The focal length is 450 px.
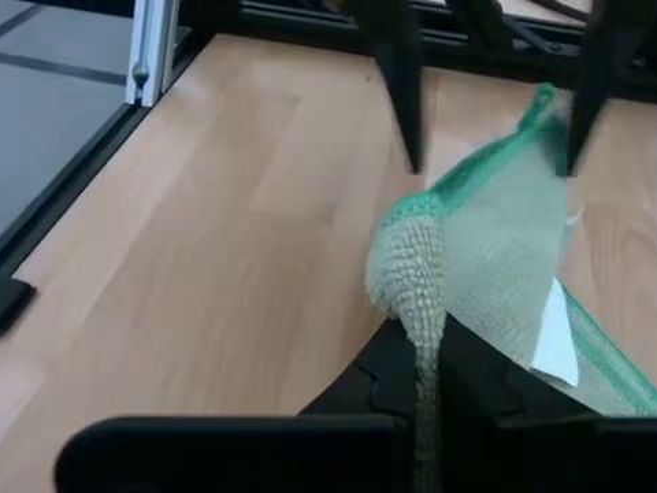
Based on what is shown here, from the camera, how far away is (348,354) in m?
0.192

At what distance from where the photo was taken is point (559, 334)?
0.180 m

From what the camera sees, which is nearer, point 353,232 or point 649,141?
point 353,232

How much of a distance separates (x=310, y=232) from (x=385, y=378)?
0.171m

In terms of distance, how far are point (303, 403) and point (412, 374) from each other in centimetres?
11.9

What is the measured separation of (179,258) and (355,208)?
0.307ft

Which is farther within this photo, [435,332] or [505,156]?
[505,156]

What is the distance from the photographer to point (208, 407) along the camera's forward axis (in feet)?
0.585

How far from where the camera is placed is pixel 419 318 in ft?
0.289

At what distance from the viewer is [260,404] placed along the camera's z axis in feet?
0.586

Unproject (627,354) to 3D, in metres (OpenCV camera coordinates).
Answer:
(0.137, 0.049, 0.190)

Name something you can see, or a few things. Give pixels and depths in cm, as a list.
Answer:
- white tag (557,336): 18.0 cm
- towel (409,274): 9.4 cm

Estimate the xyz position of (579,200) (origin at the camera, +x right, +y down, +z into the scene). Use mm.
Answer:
(150, -27, 252)

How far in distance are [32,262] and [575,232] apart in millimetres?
278

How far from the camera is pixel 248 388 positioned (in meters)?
0.183

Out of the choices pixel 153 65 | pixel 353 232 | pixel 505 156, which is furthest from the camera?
pixel 153 65

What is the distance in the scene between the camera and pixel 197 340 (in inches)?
7.75

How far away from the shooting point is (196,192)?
0.835ft
